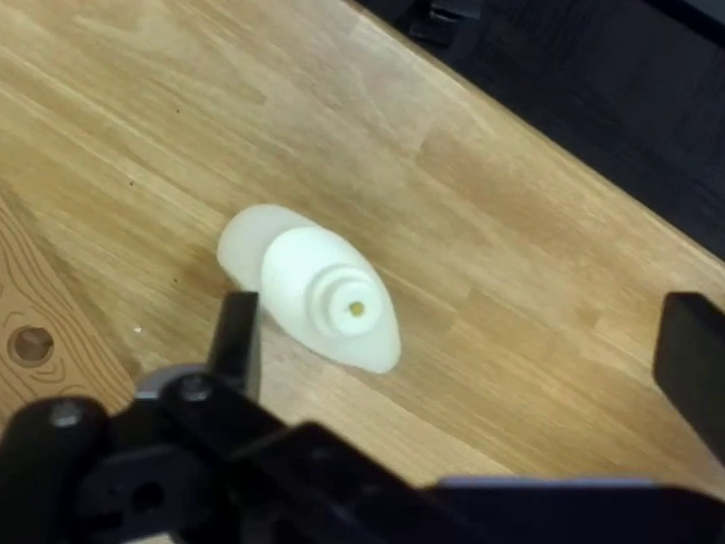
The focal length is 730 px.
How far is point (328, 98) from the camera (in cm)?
26.7
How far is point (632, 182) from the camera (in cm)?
113.8
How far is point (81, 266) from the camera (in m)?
0.250
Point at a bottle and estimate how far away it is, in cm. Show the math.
Pixel: (311, 267)
Edges: (280, 329), (353, 246)
Apparent size = sqrt((353 - 280)^2 + (329 - 246)^2) = 111 px
True size ≈ 2.9 cm
Depth = focal length * true size / apparent size = 730 * 2.9 / 111 = 19.1 cm
